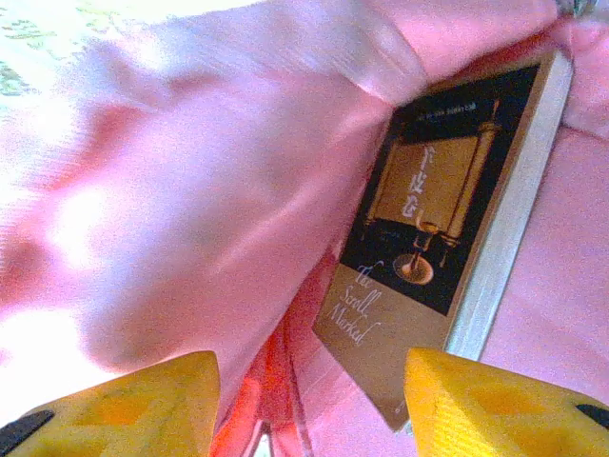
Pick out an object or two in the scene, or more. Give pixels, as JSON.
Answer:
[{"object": "brown-and-black paperback book", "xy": [428, 219]}]

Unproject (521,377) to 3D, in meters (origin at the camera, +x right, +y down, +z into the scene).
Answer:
(0.042, 0.029, 0.072)

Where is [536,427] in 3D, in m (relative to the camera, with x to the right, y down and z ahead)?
(0.036, 0.032, 0.058)

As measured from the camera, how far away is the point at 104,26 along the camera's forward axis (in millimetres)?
354

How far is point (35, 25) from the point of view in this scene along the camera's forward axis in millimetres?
354

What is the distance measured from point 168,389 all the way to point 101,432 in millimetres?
14

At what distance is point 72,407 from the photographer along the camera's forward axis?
0.216 feet

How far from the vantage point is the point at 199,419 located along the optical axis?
79 millimetres

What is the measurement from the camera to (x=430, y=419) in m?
0.076

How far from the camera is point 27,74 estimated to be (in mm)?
395

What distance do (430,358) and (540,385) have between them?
0.070 feet

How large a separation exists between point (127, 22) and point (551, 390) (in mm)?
423

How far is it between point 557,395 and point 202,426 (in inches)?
2.80

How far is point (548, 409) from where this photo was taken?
6.2 centimetres

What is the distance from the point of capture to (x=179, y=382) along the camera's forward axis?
0.244ft
